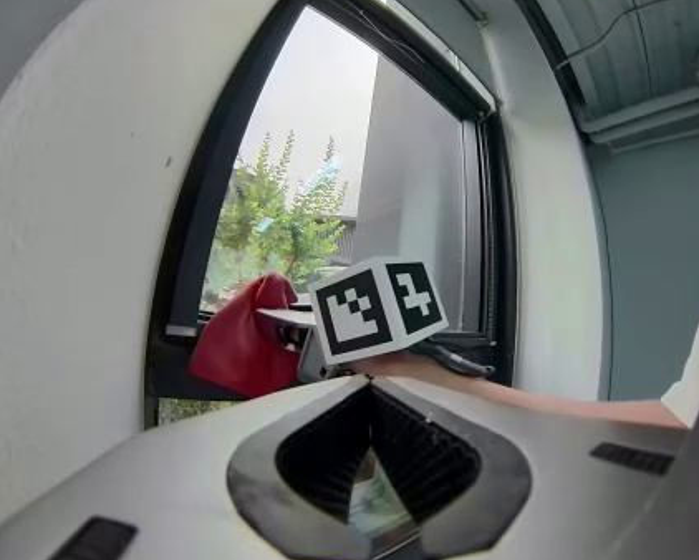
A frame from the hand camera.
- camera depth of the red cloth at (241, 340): 10.3 in
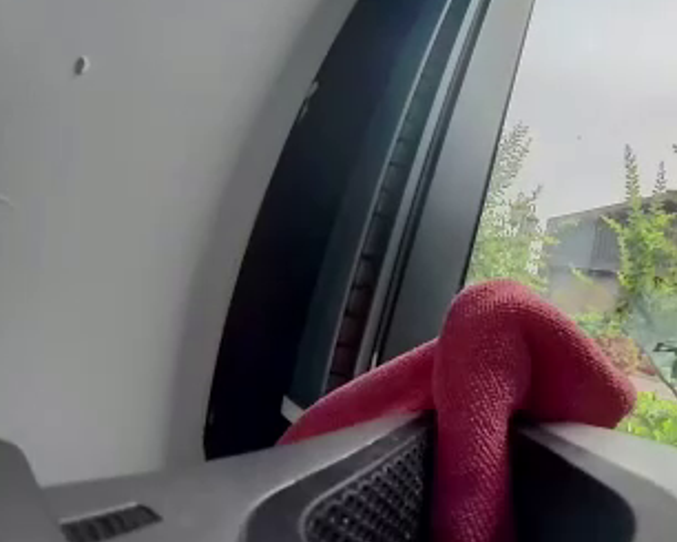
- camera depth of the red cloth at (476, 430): 3.2 in
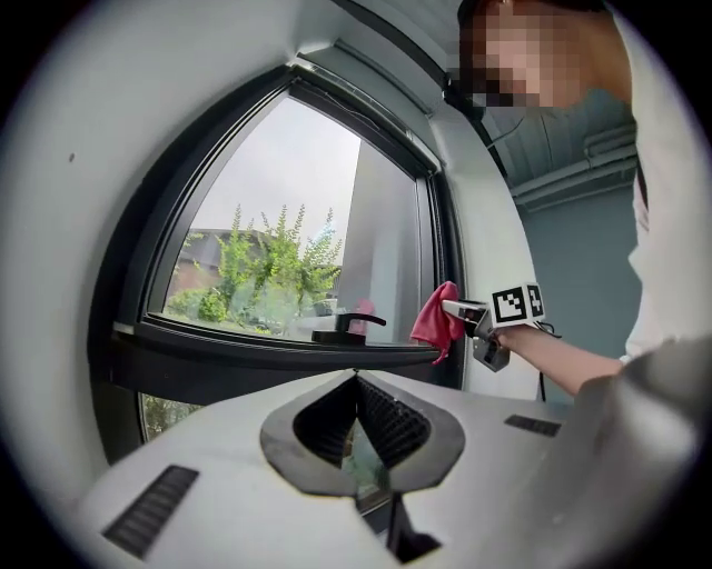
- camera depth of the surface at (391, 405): 2.8 in
